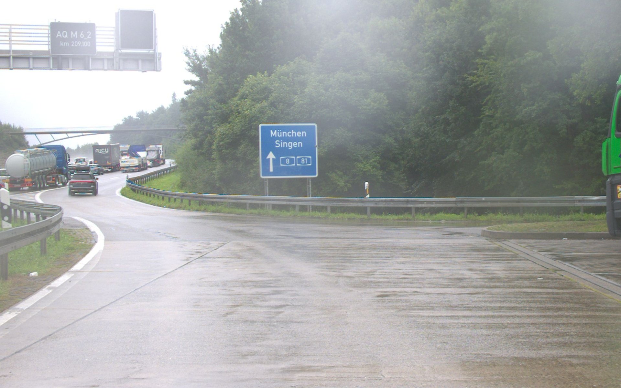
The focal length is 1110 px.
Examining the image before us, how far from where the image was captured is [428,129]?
65083 millimetres

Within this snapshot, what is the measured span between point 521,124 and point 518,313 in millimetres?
41340

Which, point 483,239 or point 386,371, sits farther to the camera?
point 483,239

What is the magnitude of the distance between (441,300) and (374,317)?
6.41 ft

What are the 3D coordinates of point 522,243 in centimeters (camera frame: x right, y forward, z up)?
(463, 2396, -115)

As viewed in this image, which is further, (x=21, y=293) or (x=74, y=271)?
(x=74, y=271)

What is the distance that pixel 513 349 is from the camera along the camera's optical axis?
949 cm

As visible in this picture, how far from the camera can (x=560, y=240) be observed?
24.5m

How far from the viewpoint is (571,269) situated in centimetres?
1757

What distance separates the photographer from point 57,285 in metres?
14.5

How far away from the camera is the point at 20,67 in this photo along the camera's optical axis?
42.8 meters

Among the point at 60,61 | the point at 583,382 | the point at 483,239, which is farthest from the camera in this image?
the point at 60,61

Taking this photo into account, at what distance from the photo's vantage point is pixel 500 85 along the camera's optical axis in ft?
185

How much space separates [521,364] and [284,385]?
6.71ft

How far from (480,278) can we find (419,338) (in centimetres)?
591

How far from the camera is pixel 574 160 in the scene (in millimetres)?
54064

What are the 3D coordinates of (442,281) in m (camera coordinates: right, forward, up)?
(1.89, 15.58, -1.28)

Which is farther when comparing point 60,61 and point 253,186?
point 253,186

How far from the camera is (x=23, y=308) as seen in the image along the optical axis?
12080 millimetres

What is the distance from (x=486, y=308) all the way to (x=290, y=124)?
35209mm

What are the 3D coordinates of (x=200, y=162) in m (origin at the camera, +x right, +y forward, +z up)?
(-7.49, 77.02, 1.91)

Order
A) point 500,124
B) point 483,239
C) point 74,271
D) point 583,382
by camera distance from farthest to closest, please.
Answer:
point 500,124, point 483,239, point 74,271, point 583,382

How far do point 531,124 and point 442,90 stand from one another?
13.5 metres
